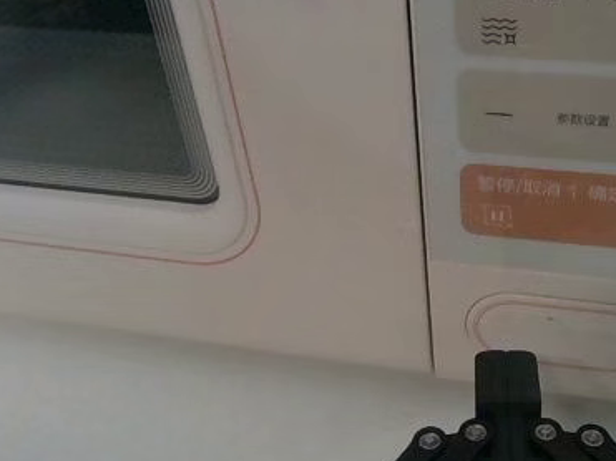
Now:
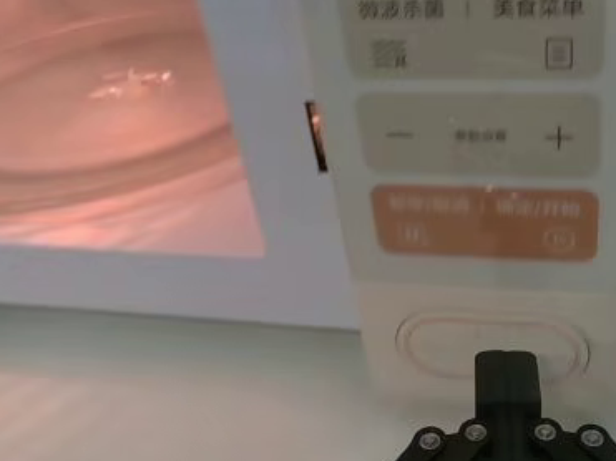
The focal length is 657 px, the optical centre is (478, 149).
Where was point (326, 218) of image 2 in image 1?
[409, 195]
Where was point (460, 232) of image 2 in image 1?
[548, 217]
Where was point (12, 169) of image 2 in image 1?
hidden
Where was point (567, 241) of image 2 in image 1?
out of view
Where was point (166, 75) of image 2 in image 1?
hidden
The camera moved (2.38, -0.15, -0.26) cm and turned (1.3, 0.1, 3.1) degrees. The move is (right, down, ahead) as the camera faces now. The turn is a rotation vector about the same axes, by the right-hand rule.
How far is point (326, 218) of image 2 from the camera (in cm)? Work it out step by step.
In image 1: (409, 195)
Lens distortion: small
Without the rotation = (409, 195) rotated by (-1.3, -0.1, -3.1) degrees = (411, 214)
Shift in x = 411 − 326 = 85 px
Pixels from centre = 411 − 478 = -67 px
Depth = (focal length × move right − pixels from centre × move ahead) / shift = (657 × 2.38 − (-67) × (-0.26)) / 85 = (1563.66 − 17.42) / 85 = 1546.24 / 85 = 18.2 cm
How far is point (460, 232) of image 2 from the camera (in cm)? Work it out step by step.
In image 1: (548, 217)
Lens distortion: small
Without the rotation = (548, 217) rotated by (-1.3, -0.1, -3.1) degrees = (551, 228)
Shift in x = 551 − 460 = 91 px
Pixels from centre = 551 − 478 = 73 px
Depth = (focal length × move right − pixels from centre × move ahead) / shift = (657 × 2.38 − 73 × (-0.26)) / 91 = (1563.66 − (-18.98)) / 91 = 1582.64 / 91 = 17.4 cm
